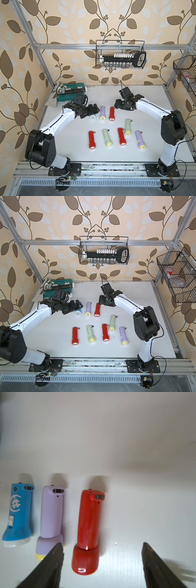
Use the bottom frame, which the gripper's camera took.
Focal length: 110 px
Forward distance along the approach axis, fingertips to the purple flashlight at pixel (51, 514)? In centimeters, please.
9.5 cm
Could you estimate how far the blue flashlight at pixel (17, 514) is from the camera? In centimeters, please.
22.0 cm
quick check: the red flashlight at pixel (89, 521) left or right of the tool tip
Left
